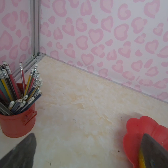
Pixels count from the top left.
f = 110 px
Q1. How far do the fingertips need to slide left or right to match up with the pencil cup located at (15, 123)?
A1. 0.174 metres left

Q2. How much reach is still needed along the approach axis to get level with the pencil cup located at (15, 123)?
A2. 0.135 metres

